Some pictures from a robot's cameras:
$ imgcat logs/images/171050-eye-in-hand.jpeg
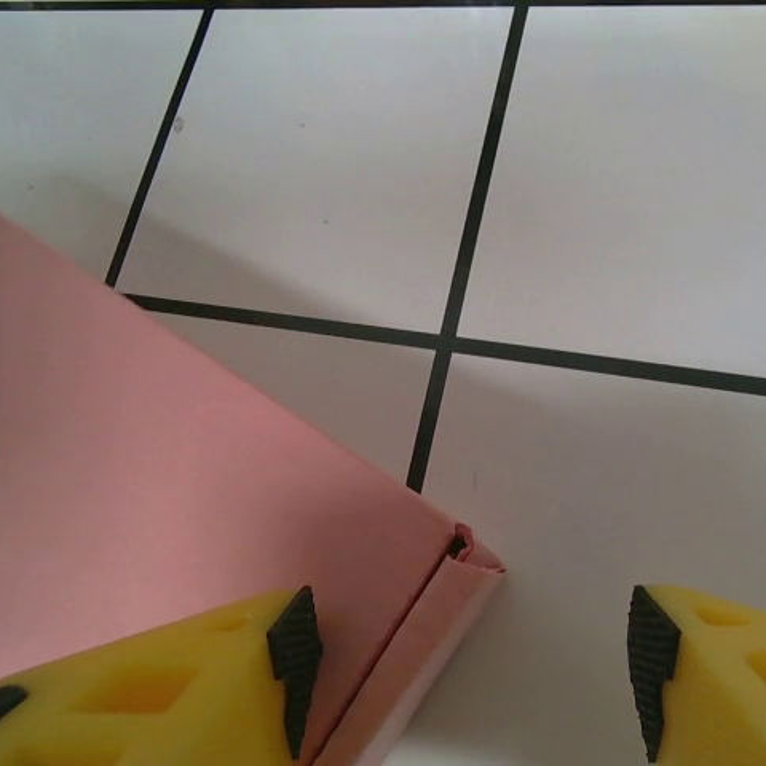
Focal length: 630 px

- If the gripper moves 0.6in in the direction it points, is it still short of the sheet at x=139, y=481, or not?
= Yes.
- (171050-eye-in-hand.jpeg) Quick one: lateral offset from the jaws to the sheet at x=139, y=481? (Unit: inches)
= left: 2.5
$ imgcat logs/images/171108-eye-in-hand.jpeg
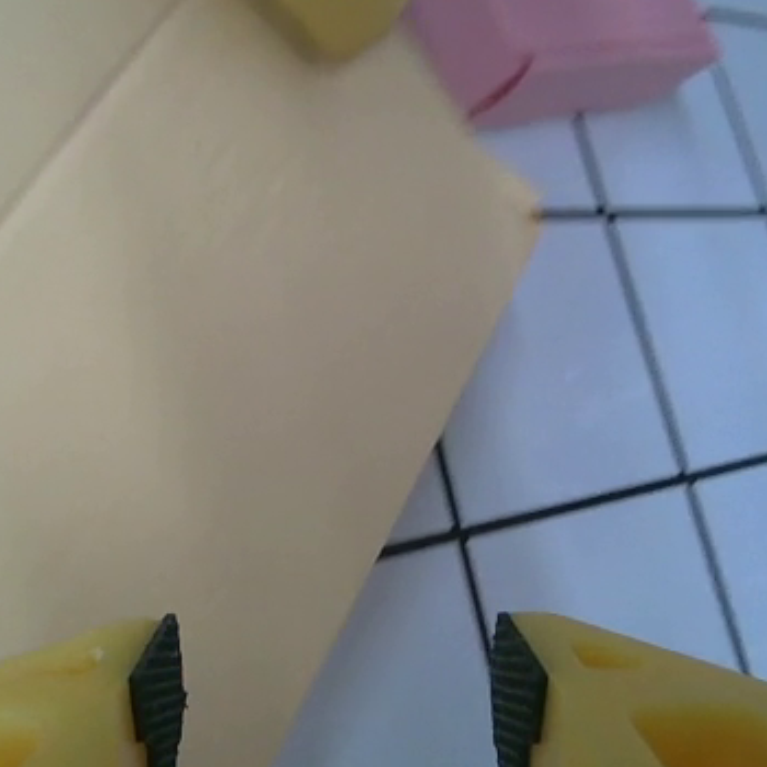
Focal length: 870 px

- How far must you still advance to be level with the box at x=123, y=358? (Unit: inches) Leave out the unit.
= 2.1
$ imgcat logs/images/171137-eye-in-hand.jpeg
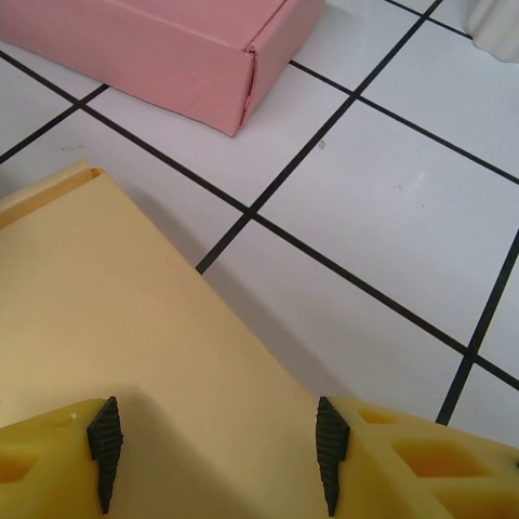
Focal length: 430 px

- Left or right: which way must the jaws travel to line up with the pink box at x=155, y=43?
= left
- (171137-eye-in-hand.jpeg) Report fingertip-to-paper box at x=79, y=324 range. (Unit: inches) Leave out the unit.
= 1.7
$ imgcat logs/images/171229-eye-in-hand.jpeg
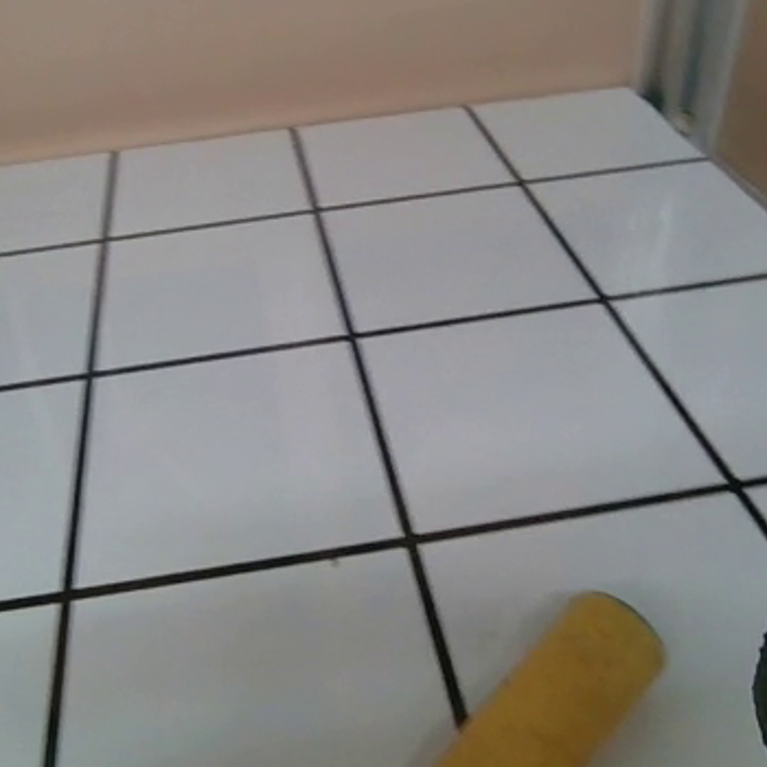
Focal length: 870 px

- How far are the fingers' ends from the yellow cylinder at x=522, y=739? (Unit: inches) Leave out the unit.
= 4.4
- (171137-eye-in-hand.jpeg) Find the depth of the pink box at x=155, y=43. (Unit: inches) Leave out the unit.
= 7.1
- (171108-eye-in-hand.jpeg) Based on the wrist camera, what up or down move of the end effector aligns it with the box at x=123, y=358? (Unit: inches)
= up: 0.4
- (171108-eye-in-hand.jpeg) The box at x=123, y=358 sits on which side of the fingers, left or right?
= left
